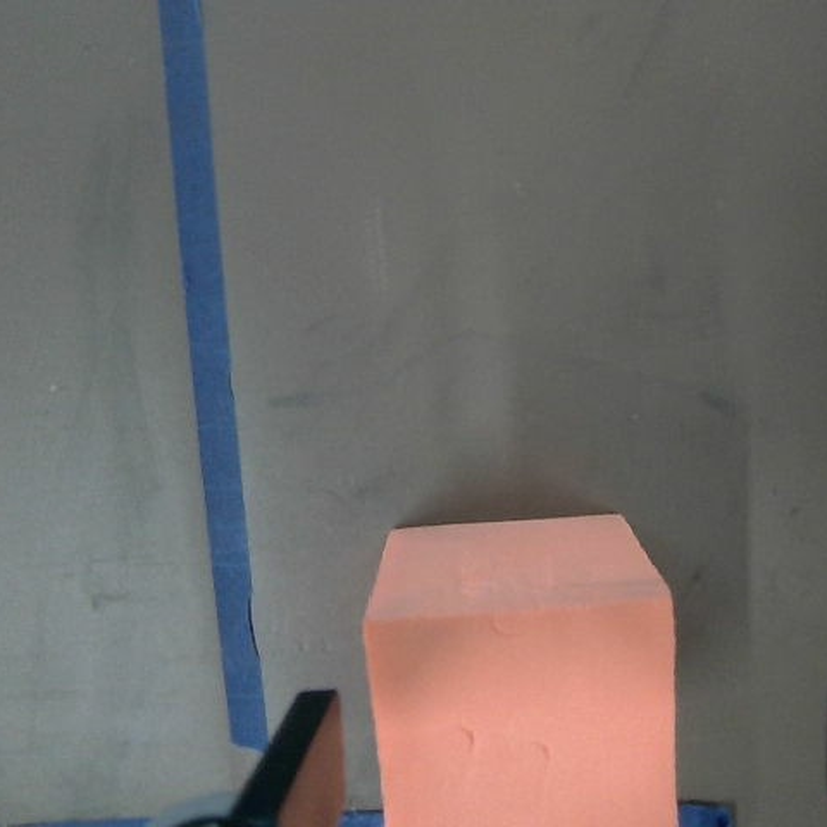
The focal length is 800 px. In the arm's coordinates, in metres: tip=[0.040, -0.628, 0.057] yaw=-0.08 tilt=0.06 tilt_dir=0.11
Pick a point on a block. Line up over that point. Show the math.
Block: pixel (519, 638)
Where the gripper would land: (580, 704)
Gap right in the picture ≈ -0.012 m
Gap up in the picture ≈ 0.014 m
Picture right, in the arm's axes = (cos(yaw), sin(yaw)) = (cos(-0.08), sin(-0.08)) = (0.997, -0.080)
Picture up, in the arm's axes = (-sin(yaw), cos(yaw)) = (0.080, 0.997)
Move = gap right × picture right + gap up × picture up = -0.012 × (0.997, -0.080) + 0.014 × (0.080, 0.997) = (-0.011, 0.015) m
Goal = tip + move = (0.040, -0.628) + (-0.011, 0.015) = (0.029, -0.613) m
Distance to move = √((-0.011)² + 0.015²) = 0.019 m
Lined up before the move (within 0.02 m)? 0.019 < 0.02, so yes
